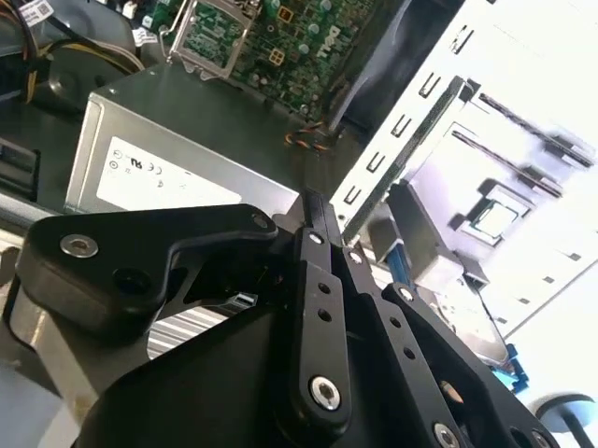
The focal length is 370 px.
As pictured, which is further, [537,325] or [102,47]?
[537,325]

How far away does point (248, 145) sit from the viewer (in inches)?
9.42

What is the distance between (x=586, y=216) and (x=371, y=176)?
0.347 metres

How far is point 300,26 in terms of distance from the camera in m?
0.299

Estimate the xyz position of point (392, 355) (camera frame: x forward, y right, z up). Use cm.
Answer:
(7.8, 2.0, -2.8)

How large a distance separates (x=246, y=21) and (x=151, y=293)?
11.13 inches

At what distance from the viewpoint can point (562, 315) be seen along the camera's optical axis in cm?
49.0

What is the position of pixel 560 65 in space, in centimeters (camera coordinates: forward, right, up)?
(32.2, 23.1, 13.9)

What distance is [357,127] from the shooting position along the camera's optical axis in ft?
0.661

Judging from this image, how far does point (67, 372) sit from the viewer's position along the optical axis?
64mm

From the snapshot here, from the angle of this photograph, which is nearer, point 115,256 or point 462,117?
point 115,256

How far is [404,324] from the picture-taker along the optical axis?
93 millimetres

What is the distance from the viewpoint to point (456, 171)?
1.205ft

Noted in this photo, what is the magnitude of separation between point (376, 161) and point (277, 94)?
169 mm

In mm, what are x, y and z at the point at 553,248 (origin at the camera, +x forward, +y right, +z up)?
(426, 297, -29)

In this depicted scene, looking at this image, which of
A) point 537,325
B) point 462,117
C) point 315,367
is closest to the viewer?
point 315,367

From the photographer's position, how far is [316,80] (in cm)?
31.6

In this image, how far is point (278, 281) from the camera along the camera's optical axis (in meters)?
0.109

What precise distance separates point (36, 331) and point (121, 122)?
15.6 centimetres

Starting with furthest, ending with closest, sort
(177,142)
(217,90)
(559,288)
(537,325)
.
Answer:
(537,325), (559,288), (217,90), (177,142)

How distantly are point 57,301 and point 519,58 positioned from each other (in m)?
0.381

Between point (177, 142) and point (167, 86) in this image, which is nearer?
point (177, 142)

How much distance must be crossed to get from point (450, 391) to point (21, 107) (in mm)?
379
